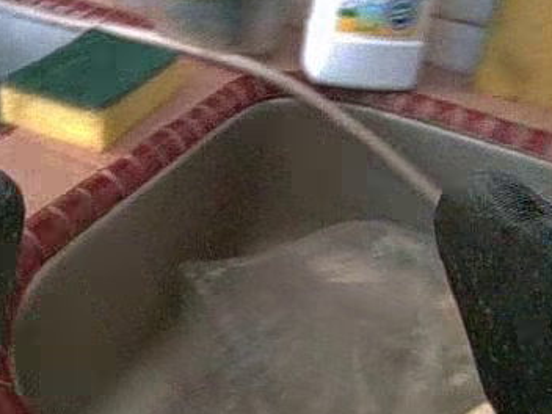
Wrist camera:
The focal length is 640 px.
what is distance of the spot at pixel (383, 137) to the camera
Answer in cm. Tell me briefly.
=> The range from the camera to the spot at pixel (383, 137) is 42.4 cm.
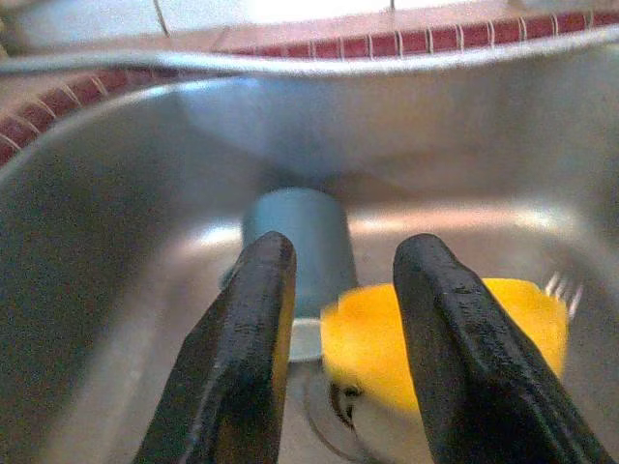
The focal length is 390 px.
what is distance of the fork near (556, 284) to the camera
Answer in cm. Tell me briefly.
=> The range from the camera to the fork near (556, 284) is 27.7 cm.
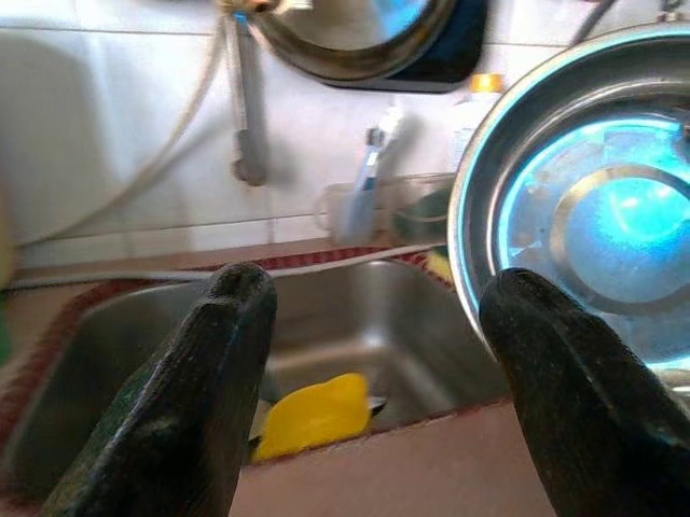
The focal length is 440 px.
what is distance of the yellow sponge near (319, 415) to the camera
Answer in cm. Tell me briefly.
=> The range from the camera to the yellow sponge near (319, 415) is 44.2 cm.
